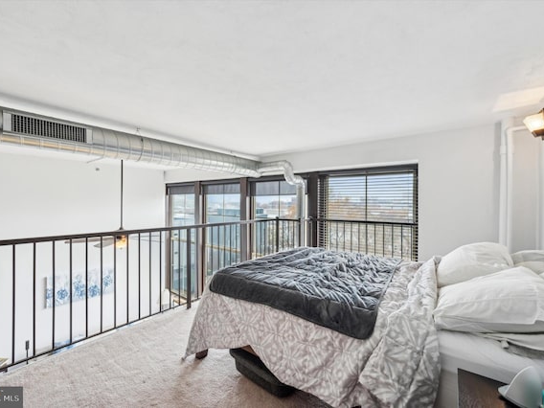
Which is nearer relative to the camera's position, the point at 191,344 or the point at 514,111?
the point at 191,344

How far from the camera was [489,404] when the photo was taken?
0.84 meters

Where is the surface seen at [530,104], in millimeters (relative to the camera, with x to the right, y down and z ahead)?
(2269, -873, 2368)

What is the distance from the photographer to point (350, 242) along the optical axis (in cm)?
405

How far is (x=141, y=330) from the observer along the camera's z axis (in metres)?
2.29

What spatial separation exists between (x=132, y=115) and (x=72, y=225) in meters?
3.22

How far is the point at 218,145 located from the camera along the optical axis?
384 cm

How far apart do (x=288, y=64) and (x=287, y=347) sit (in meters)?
1.68

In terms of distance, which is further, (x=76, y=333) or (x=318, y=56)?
(x=76, y=333)

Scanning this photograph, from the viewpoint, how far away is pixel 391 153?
3.48 m

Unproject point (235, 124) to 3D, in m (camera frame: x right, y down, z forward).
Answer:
(-0.41, -0.88, 2.84)

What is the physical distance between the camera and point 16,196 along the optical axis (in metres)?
3.91

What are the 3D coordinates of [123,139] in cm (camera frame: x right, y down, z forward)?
(-155, -67, 265)

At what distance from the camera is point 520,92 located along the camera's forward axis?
210cm

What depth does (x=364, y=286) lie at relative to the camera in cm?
169

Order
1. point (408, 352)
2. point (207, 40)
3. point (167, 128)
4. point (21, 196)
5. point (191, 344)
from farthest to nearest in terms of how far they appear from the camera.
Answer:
point (21, 196) → point (167, 128) → point (191, 344) → point (207, 40) → point (408, 352)

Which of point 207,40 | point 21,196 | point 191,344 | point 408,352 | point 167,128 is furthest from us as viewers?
point 21,196

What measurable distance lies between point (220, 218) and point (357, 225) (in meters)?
2.92

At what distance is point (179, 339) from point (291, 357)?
47.0 inches

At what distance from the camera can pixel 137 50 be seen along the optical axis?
1.45m

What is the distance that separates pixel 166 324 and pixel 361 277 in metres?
1.84

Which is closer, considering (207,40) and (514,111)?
(207,40)

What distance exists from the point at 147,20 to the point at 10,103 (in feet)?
6.08
